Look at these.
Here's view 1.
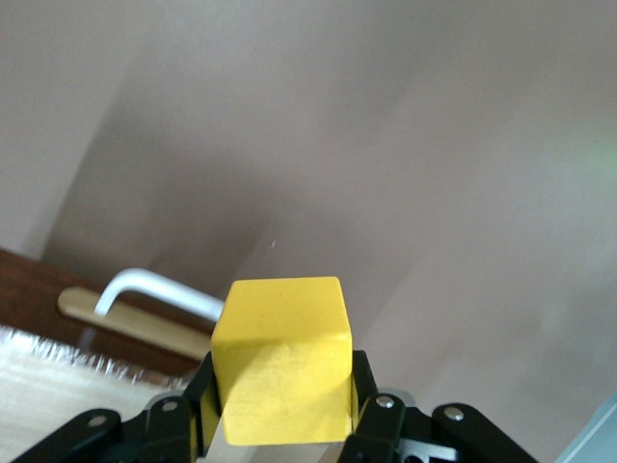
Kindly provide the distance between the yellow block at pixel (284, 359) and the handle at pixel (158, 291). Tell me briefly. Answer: 135mm or so.
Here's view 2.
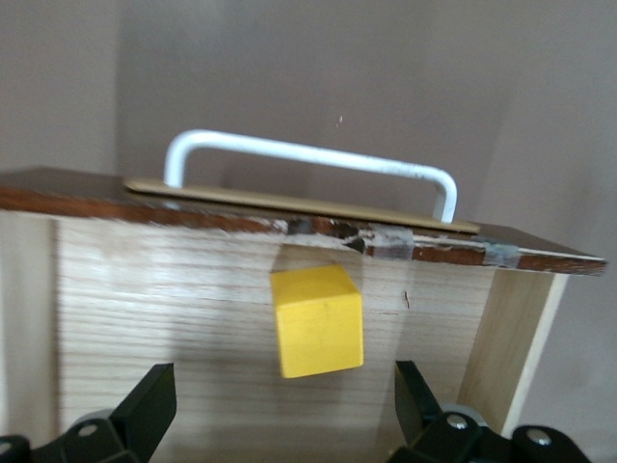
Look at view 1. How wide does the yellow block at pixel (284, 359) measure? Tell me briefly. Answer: Somewhere near 48mm.
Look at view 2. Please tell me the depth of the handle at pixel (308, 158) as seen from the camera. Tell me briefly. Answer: About 197mm from the camera.
